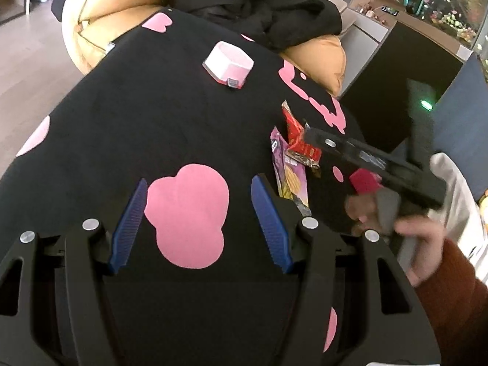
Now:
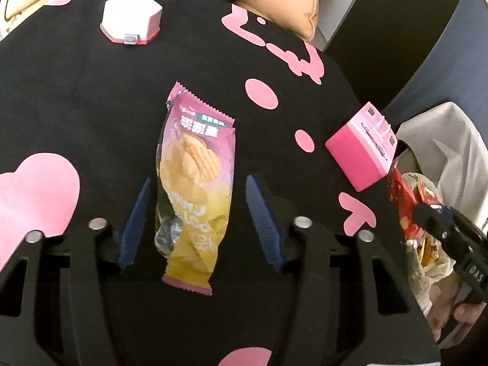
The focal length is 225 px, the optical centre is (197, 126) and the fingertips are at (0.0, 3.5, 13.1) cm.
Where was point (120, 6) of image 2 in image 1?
[225, 53]
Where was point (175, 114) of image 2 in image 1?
[280, 148]
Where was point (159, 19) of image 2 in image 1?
[249, 70]
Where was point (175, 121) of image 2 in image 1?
[280, 152]
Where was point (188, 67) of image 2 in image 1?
[269, 113]
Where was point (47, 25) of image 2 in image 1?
[157, 51]
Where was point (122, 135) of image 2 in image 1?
[246, 159]
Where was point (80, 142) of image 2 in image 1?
[221, 160]
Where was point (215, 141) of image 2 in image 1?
[296, 168]
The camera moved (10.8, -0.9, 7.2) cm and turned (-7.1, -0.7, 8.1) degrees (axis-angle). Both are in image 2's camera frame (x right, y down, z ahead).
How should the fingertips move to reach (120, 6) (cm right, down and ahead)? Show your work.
Match in image 1: (225, 53)
Lens distortion: too large to triangulate
Depth ≈ 20.2 cm
Right of the camera ≈ -8.1 cm
Down from the camera ≈ -12.6 cm
Offset = (right, down, depth) - fingertips = (-8.1, -12.6, 20.2) - (0.0, 3.5, 13.1) = (-8.1, -16.1, 7.1) cm
Is that point where the fingertips would close? no
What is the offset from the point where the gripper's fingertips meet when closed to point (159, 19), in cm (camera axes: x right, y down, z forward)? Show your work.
Match in image 1: (249, 70)
Lens distortion: too large to triangulate
Depth ≈ 23.0 cm
Right of the camera ≈ -4.3 cm
Down from the camera ≈ -11.9 cm
Offset = (right, down, depth) - fingertips = (-4.3, -11.9, 23.0) - (0.0, 3.5, 13.1) = (-4.3, -15.4, 9.9) cm
Is that point where the fingertips would close? no
